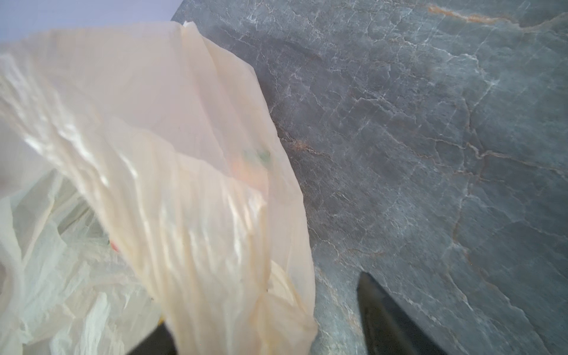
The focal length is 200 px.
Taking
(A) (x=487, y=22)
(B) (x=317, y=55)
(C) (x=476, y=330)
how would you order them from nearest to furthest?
1. (C) (x=476, y=330)
2. (A) (x=487, y=22)
3. (B) (x=317, y=55)

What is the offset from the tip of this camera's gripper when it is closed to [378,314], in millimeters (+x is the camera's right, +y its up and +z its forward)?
(34, 2, -23)

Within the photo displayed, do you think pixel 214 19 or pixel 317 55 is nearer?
pixel 317 55

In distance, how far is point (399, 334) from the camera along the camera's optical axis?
6.2 centimetres

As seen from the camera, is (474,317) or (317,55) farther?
(317,55)

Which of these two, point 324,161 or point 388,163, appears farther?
point 324,161

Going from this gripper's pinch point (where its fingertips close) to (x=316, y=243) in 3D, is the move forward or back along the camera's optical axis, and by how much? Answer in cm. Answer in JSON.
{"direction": "forward", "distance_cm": 10.6}

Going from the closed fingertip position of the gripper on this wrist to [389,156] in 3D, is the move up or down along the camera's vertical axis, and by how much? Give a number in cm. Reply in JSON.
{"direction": "up", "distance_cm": 6.3}

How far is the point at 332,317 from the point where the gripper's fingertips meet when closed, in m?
0.124

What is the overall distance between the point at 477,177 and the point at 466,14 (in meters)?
0.132

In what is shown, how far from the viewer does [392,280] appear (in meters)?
0.166

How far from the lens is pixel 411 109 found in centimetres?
17.9

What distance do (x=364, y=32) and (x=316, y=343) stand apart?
29.5cm

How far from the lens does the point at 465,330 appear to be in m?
0.142

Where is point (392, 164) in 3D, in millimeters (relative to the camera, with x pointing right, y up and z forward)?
(95, 5, 180)

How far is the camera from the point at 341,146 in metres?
0.204

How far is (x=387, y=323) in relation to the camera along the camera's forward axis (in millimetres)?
67

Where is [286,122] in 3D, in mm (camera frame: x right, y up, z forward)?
(0, 56, 241)

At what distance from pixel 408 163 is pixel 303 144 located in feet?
0.338

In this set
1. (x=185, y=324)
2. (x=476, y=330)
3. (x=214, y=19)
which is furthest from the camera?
(x=214, y=19)

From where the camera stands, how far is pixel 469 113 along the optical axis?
6.28 inches

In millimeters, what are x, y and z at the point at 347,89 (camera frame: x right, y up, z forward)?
(64, 81, 211)

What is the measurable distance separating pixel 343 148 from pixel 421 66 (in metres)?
0.096

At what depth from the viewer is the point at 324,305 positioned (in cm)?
18.8

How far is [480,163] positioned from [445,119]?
1.62 inches

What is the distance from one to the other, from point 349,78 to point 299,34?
0.096m

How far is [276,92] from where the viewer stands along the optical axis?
0.255 meters
